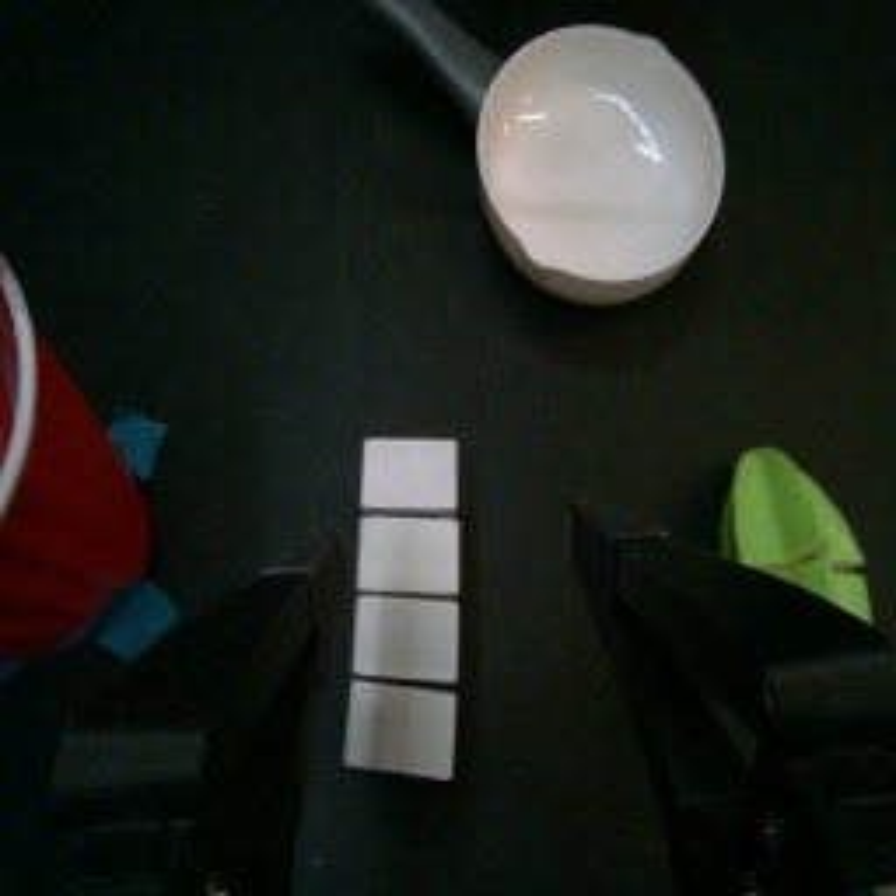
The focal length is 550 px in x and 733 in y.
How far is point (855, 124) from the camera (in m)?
0.308
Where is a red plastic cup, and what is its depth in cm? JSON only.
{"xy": [50, 491], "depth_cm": 15.5}
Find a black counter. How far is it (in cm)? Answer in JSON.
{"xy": [246, 211], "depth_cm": 27.3}
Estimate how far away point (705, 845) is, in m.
0.098
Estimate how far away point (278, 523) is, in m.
0.232
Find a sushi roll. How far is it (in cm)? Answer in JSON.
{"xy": [407, 603], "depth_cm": 19.8}
